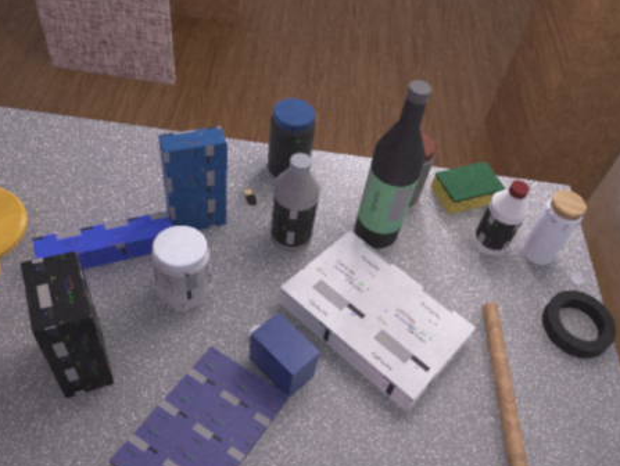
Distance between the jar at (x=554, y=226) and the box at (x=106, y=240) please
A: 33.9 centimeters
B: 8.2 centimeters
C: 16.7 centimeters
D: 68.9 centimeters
D: 68.9 centimeters
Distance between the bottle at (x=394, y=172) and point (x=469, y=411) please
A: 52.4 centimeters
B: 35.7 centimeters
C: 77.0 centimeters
B: 35.7 centimeters
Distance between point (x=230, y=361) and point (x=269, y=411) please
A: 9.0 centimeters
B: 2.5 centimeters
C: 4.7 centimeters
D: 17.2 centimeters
A: 9.0 centimeters
